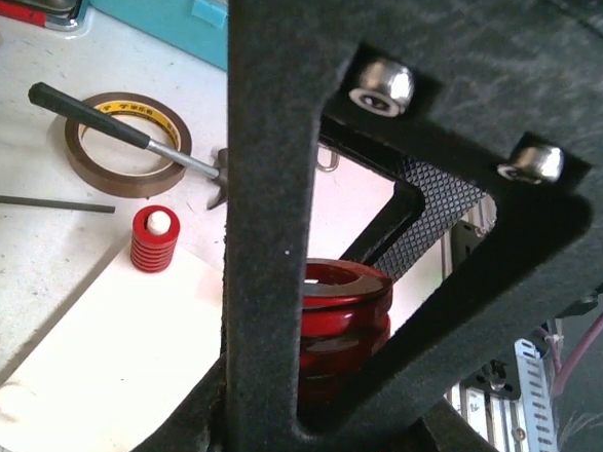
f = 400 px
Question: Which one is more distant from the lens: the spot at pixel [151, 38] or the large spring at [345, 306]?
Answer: The spot at pixel [151, 38].

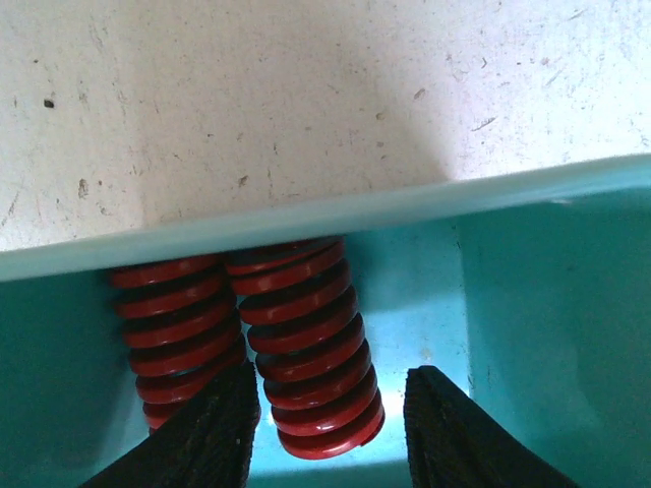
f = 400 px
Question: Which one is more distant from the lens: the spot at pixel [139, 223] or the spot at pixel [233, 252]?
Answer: The spot at pixel [139, 223].

